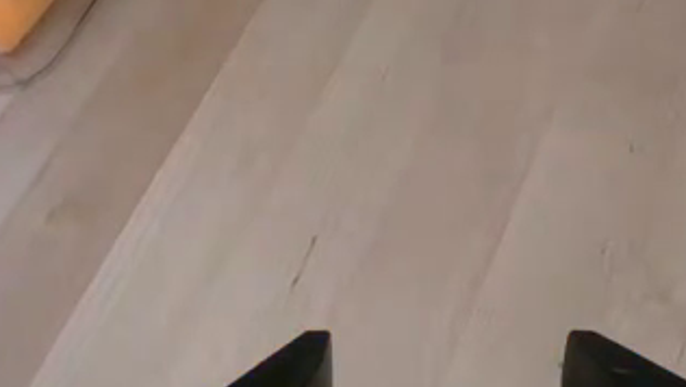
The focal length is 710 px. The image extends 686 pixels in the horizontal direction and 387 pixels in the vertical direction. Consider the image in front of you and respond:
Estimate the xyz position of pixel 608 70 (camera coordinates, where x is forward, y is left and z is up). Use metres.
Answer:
(0.297, -0.113, 0.052)

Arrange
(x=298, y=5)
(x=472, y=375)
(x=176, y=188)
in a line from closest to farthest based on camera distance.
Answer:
(x=472, y=375) → (x=176, y=188) → (x=298, y=5)

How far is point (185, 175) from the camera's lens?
0.296 m

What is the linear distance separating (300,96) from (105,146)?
3.37 inches

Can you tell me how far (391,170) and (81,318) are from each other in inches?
5.28

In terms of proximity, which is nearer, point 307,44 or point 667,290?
point 667,290

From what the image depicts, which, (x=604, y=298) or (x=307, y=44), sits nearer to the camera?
(x=604, y=298)

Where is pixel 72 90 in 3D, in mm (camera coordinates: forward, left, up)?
(322, 119, 45)

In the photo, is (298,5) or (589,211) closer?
(589,211)

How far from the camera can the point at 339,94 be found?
306 mm

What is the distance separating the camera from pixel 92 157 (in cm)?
30.5

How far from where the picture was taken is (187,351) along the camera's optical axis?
10.29 inches

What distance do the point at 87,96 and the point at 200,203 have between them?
7.8 cm

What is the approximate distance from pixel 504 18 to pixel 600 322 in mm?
142

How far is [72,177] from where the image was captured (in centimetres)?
30.2

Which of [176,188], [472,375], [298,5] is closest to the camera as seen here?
[472,375]

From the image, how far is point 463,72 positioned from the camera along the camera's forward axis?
30.4cm

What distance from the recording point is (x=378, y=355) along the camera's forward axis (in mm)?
252

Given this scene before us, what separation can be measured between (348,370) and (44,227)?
13.9cm

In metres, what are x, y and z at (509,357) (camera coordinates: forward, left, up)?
(0.247, -0.060, -0.059)

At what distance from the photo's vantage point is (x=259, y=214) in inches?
11.18

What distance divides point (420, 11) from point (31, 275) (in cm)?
19.8

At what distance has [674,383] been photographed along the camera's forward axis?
8.4 cm
